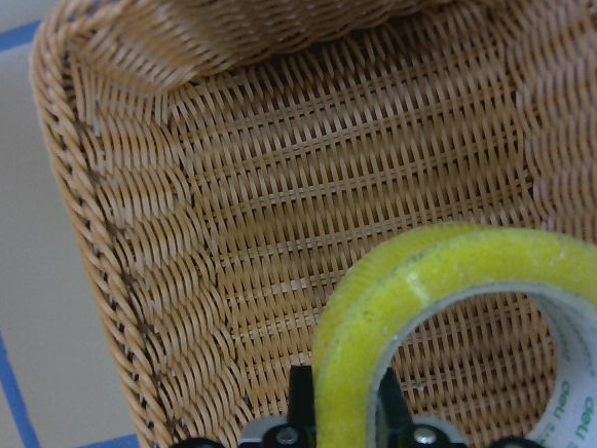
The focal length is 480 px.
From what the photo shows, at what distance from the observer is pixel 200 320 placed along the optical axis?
25.8 cm

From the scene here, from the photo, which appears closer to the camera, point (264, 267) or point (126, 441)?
point (264, 267)

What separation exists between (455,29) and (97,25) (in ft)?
0.575

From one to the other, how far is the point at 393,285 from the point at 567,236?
52mm

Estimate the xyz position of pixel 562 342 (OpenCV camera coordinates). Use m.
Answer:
(0.099, 0.045, 0.177)

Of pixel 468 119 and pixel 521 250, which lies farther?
pixel 468 119

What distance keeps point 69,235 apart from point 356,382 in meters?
0.233

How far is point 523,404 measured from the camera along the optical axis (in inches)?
10.84

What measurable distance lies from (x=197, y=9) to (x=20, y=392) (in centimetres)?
27.1

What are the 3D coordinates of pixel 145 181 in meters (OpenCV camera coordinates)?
(-0.078, -0.022, 0.246)

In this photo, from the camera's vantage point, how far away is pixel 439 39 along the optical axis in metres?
0.252

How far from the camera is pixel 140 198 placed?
0.240m

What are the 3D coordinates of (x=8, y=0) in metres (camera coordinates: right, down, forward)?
(-0.167, -0.129, 0.276)

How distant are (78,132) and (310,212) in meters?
0.123

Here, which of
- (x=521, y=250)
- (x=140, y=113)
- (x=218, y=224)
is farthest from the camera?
(x=218, y=224)

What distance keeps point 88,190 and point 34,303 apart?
0.139m

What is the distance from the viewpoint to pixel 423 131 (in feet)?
0.849

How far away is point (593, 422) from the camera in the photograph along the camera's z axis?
0.538 ft

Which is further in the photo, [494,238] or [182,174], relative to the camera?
[182,174]

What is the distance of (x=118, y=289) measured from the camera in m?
0.217

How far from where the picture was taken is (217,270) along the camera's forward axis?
27.4 centimetres

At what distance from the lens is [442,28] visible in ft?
0.822

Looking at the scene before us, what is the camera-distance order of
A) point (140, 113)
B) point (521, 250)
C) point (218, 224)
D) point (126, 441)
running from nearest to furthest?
point (521, 250), point (140, 113), point (218, 224), point (126, 441)
